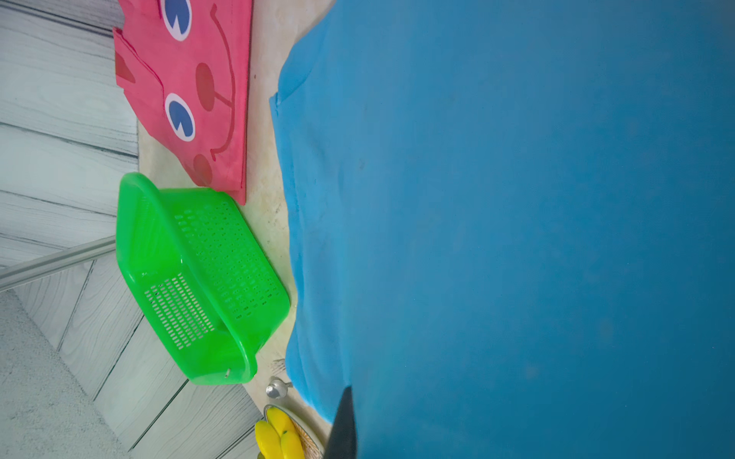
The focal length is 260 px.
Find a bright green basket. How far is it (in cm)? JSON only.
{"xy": [205, 285], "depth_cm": 25.7}
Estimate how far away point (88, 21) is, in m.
0.316
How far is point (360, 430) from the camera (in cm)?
7.0
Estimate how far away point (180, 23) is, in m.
0.257
